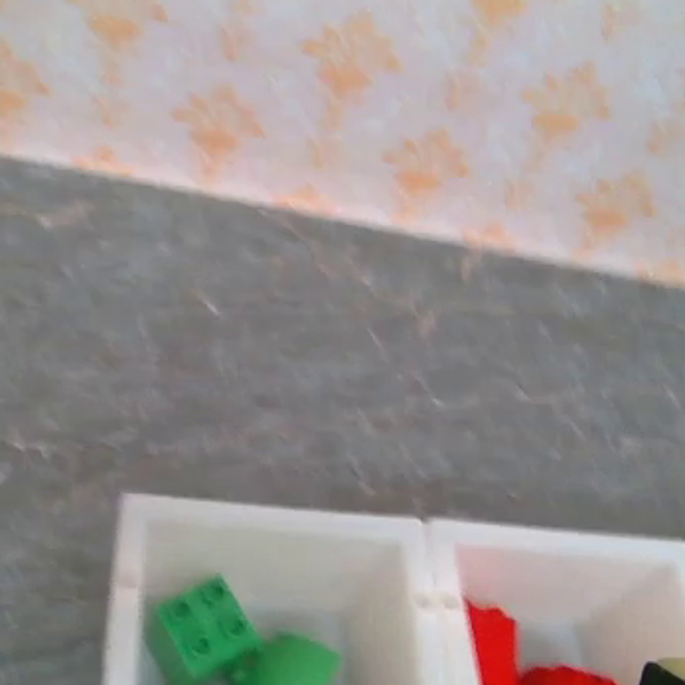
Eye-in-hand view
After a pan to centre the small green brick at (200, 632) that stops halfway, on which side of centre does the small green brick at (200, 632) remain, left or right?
left

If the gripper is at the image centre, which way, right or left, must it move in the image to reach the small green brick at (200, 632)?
left

